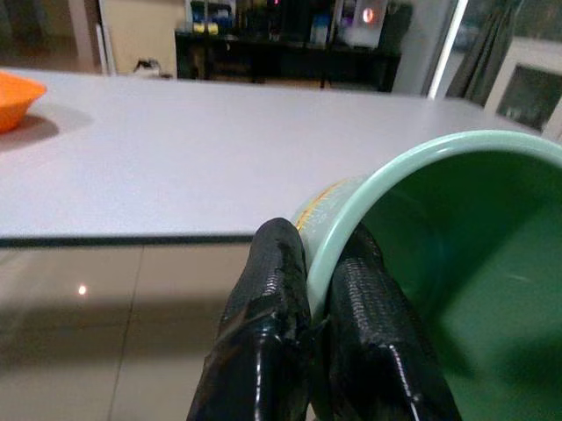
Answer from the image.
Need to know if the point at (281, 294) is further from the camera than the point at (66, 150).
A. Yes
B. No
=> B. No
How far is the point at (541, 229) from me, looking through this camera?
A. 9.6 centimetres
B. 5.0 centimetres
=> A. 9.6 centimetres
How far back from the lens is the point at (455, 365)?
A. 3.3 centimetres
B. 1.7 centimetres
C. 6.3 centimetres
D. 12.1 centimetres
=> D. 12.1 centimetres
Please report the distance between the lens and the point at (354, 201).
A. 14.1 centimetres
B. 54.0 centimetres
C. 27.6 centimetres
D. 7.2 centimetres
=> D. 7.2 centimetres
Estimate the distance that separates the point at (281, 294) and the point at (67, 225).
A. 140.6 centimetres
B. 16.7 centimetres
C. 69.2 centimetres
D. 34.0 centimetres
=> D. 34.0 centimetres
Tell me the distance from the viewpoint to the point at (67, 225).
A. 33.6 centimetres
B. 72.8 centimetres
=> A. 33.6 centimetres
What depth would a depth sensor at the camera report for the point at (206, 167)?
A. 14.4 centimetres
B. 47.2 centimetres
C. 85.3 centimetres
D. 26.1 centimetres
=> B. 47.2 centimetres
Distance between the point at (354, 201) and the point at (66, 150) please
A. 30.8 centimetres
B. 50.1 centimetres
=> B. 50.1 centimetres
